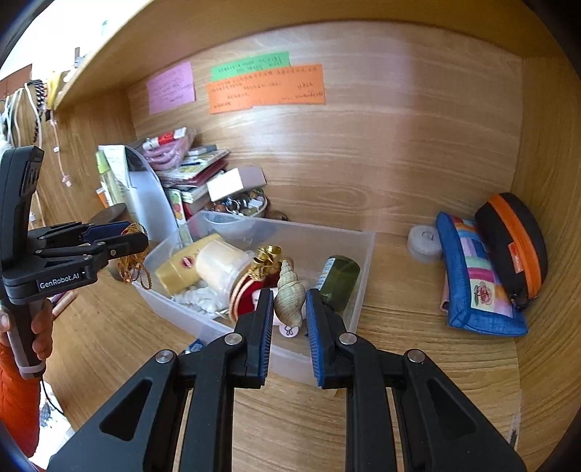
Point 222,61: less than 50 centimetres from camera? yes
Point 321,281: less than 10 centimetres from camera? no
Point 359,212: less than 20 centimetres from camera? no
